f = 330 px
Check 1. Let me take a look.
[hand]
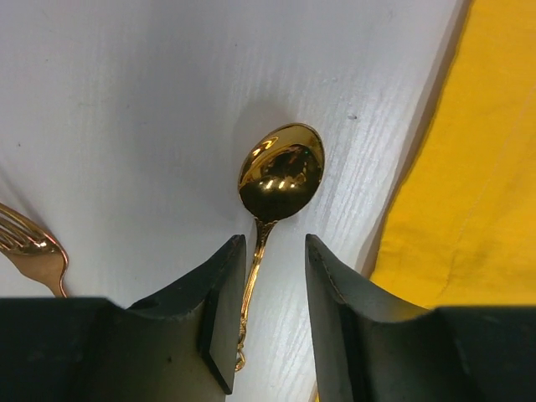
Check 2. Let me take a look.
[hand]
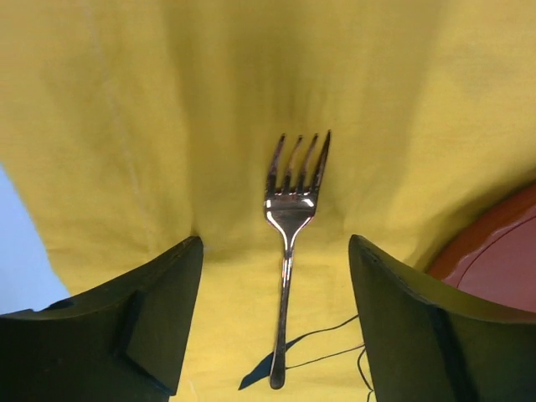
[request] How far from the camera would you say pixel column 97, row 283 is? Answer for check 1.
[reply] 16.1 centimeters
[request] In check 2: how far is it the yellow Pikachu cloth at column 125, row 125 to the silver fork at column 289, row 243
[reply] 8.5 centimeters
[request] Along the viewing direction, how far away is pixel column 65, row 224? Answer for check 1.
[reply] 14.6 centimeters
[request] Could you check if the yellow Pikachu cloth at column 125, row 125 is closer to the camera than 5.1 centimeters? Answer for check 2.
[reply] No
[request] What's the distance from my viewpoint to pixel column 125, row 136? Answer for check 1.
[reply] 13.2 centimeters
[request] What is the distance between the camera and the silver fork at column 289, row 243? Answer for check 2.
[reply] 15.3 centimeters
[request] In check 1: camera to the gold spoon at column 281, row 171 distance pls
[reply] 13.3 centimeters
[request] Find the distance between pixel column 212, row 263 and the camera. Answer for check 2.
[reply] 15.7 centimeters
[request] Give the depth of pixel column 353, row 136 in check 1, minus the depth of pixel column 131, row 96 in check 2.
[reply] 3.4 centimeters
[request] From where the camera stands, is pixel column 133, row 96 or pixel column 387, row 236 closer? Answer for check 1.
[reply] Pixel column 133, row 96
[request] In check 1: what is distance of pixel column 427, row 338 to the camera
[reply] 3.8 centimeters
